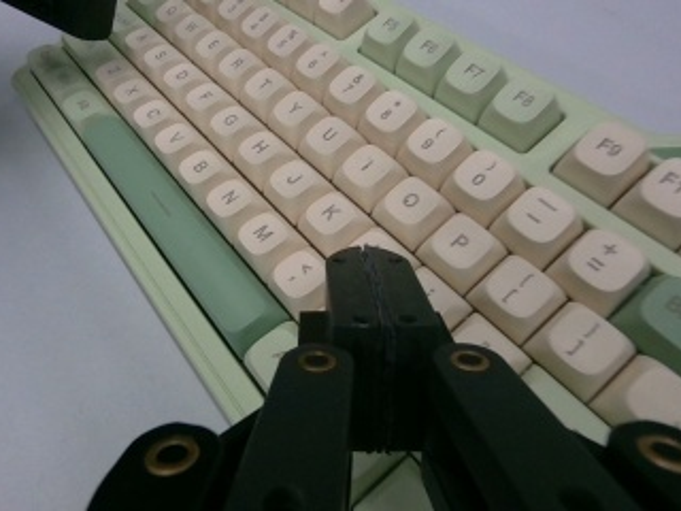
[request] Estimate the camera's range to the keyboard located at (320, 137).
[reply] 0.152 meters
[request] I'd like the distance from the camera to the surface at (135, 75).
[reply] 0.188 meters
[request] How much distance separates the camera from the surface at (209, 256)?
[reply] 0.138 meters
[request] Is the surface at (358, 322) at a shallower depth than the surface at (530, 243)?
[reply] Yep
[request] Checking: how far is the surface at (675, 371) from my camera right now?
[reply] 0.105 meters
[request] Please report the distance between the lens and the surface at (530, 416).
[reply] 0.054 meters
